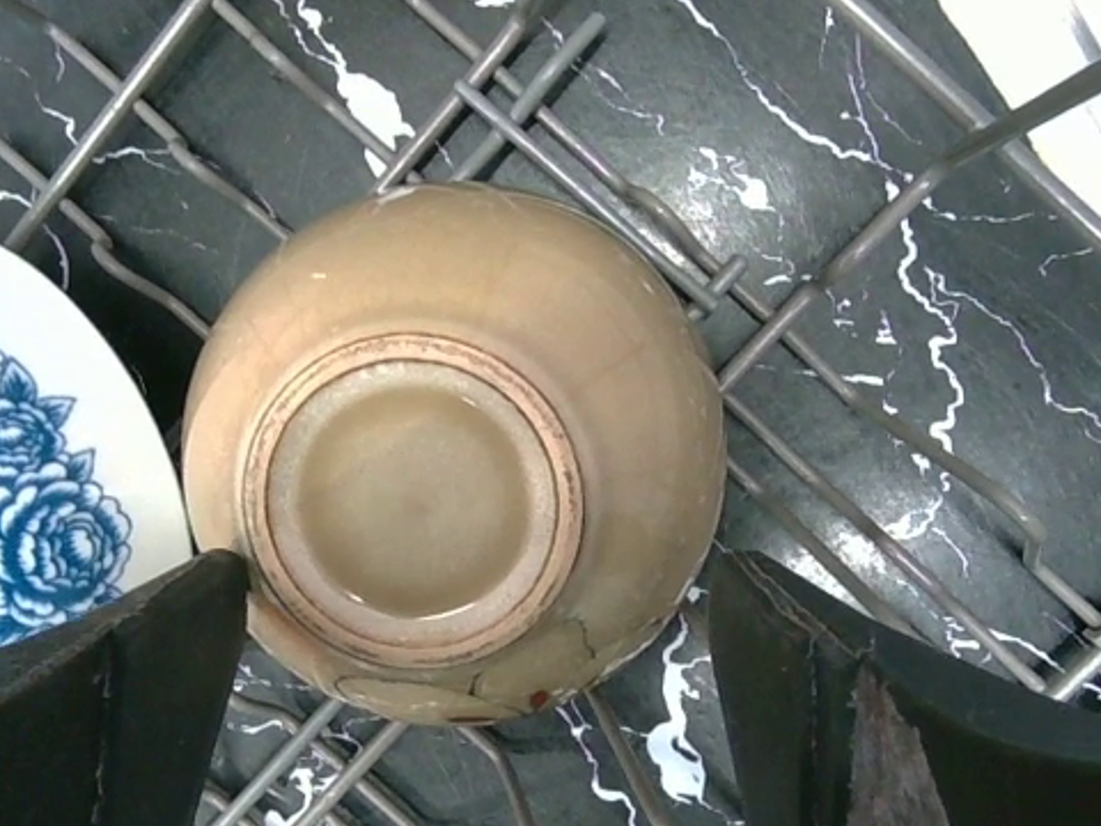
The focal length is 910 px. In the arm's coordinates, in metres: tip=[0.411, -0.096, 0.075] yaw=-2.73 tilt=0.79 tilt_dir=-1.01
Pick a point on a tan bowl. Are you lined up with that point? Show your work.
Tan bowl: pixel (457, 421)
Going straight down, the gripper lands at: (478, 566)
Gap right in the picture: about -0.002 m
Gap up in the picture: about 0.024 m
Picture right, in the arm's axes = (cos(yaw), sin(yaw)) = (cos(-2.73), sin(-2.73)) = (-0.916, -0.400)
Picture up, in the arm's axes = (-sin(yaw), cos(yaw)) = (0.400, -0.916)
Move = gap right * picture right + gap up * picture up = -0.002 * (-0.916, -0.400) + 0.024 * (0.400, -0.916) = (0.011, -0.021) m
Target = tip + move = (0.411, -0.096) + (0.011, -0.021) = (0.422, -0.117) m
Distance to move = sqrt(0.011^2 + (-0.021)^2) = 0.024 m
Lined up (within 0.02 m)? 0.024 >= 0.02, so no
